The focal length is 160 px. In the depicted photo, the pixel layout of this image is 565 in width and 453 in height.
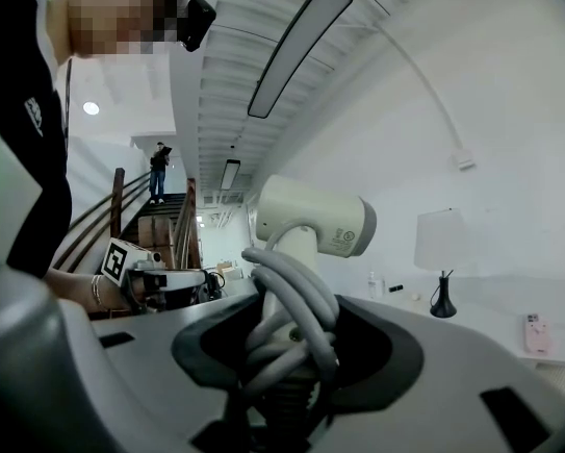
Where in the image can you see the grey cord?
(291, 311)

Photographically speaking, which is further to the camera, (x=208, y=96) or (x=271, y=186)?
(x=208, y=96)

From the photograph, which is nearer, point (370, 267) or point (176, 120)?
point (370, 267)

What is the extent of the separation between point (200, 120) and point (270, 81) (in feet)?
4.499

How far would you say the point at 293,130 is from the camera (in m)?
1.955

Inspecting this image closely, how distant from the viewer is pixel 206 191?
14.614 ft

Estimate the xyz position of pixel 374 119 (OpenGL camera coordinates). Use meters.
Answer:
(0.639, 0.772, -0.874)

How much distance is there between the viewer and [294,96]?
1559mm

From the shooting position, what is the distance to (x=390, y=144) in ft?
2.641

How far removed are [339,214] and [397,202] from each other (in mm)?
964

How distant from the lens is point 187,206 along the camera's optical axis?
2517mm

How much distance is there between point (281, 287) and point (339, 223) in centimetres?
8.6

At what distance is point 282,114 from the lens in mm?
1899

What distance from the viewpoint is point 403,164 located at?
2.478ft

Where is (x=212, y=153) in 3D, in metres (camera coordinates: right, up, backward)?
(-1.367, 1.385, -2.782)

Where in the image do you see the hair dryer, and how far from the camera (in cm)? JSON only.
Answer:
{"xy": [311, 218], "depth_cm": 14.1}

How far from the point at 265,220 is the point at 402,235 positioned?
1.012m

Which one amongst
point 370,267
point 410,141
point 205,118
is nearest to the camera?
point 410,141

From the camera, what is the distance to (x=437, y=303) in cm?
37.9
